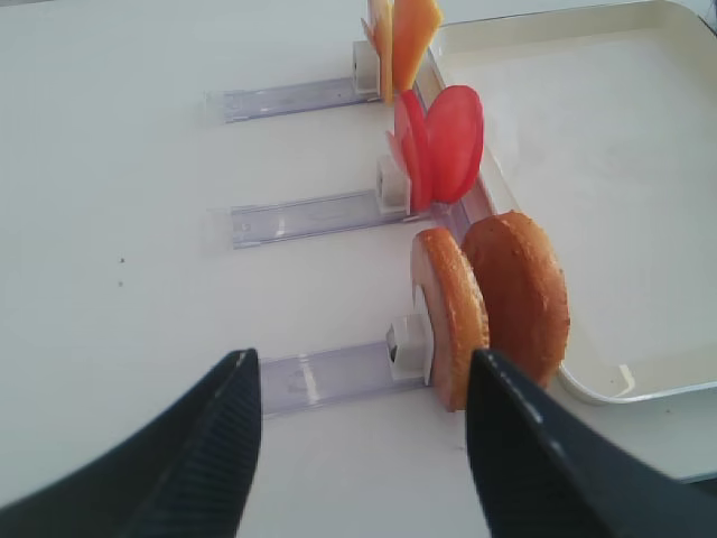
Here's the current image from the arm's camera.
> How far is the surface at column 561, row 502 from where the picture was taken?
approximately 6.9 cm
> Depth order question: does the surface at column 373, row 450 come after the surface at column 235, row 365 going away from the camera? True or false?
true
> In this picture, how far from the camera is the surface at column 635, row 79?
approximately 48.1 cm
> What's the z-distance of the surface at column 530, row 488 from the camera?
approximately 8.2 cm
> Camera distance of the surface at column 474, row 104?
approximately 35.1 cm
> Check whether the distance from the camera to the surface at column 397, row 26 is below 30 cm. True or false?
false
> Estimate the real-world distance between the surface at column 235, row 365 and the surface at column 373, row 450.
approximately 22.3 cm
